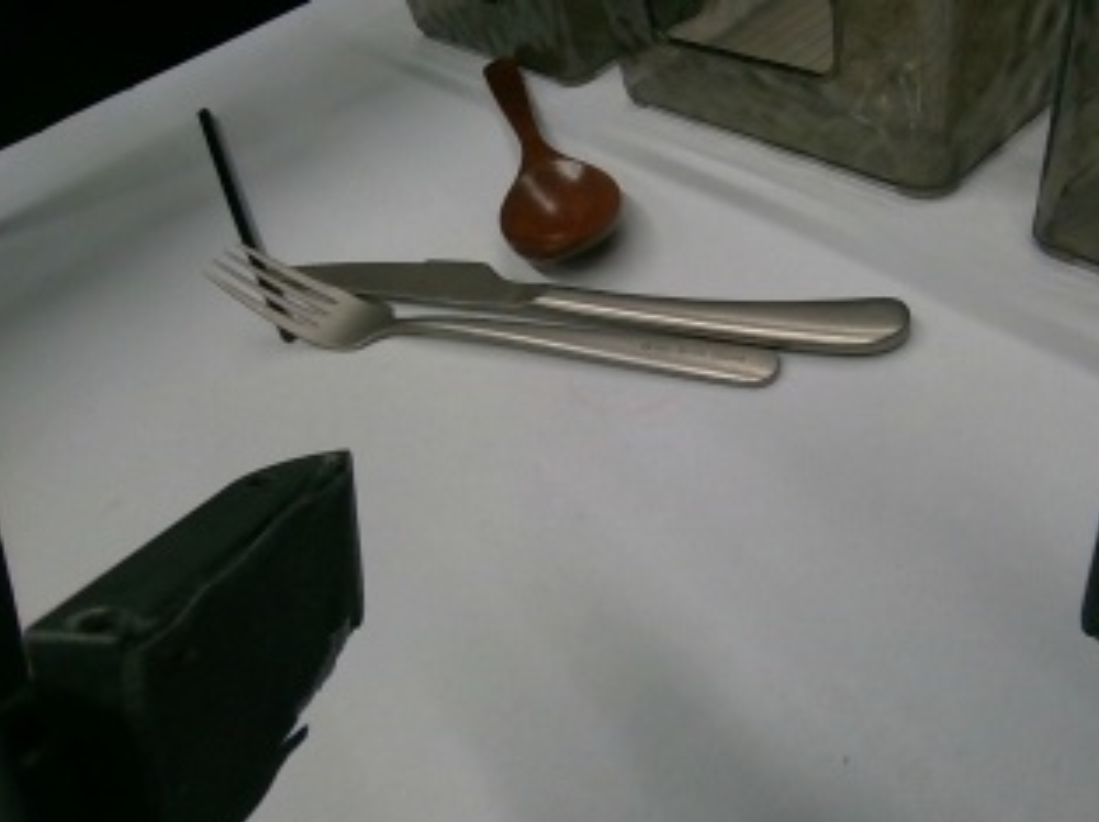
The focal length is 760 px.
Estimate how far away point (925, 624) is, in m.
0.149
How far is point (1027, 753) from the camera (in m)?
0.131
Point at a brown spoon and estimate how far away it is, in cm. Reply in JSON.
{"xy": [565, 201], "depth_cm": 24.2}
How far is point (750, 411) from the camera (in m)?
0.194
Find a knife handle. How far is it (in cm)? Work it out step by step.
Position in the image: (848, 327)
Opposite edges: (575, 316), (907, 327)
Span in pixels = √((907 − 575)² + (327 − 316)²) = 332 px
Physical span ≈ 9.4 cm
Distance from the camera = focal length × physical span / span in pixels = 760 × 9.4 / 332 = 21.5 cm
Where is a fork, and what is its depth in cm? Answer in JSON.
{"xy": [320, 313], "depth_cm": 26.3}
